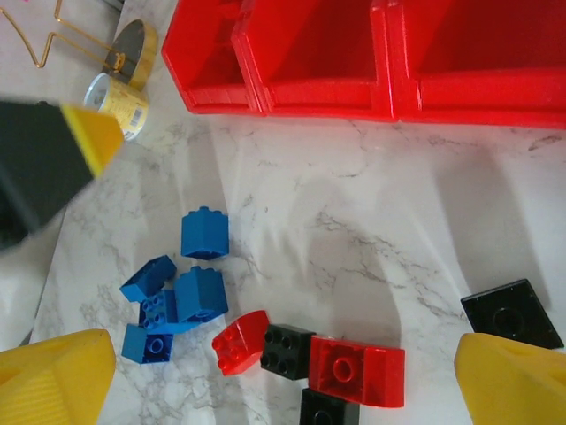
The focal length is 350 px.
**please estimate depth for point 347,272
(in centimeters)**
25 cm

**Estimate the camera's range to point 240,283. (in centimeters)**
31 cm

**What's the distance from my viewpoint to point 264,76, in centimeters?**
27 cm

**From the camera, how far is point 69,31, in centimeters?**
68 cm

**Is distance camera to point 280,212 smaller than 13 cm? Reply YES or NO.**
NO

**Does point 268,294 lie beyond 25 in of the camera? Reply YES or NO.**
NO

